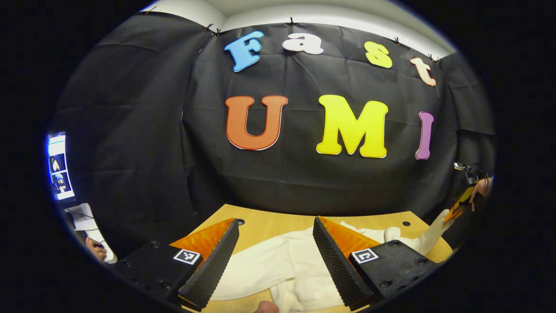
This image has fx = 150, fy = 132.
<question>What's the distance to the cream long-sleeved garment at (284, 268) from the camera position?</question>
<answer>The distance from the camera to the cream long-sleeved garment at (284, 268) is 30.2 centimetres.</answer>
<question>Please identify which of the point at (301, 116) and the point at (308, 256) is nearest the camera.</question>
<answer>Between the point at (301, 116) and the point at (308, 256), the one that comes first in depth is the point at (308, 256).</answer>
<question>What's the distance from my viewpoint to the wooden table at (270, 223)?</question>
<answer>The wooden table at (270, 223) sits 58.6 centimetres from the camera.</answer>
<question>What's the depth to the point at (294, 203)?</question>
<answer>Seen from the camera, the point at (294, 203) lies at a depth of 66.0 centimetres.</answer>
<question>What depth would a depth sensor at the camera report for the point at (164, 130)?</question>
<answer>The distance between the lens and the point at (164, 130) is 60.2 centimetres.</answer>
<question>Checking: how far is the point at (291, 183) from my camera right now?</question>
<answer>Relative to the camera, the point at (291, 183) sits at a depth of 64.7 centimetres.</answer>
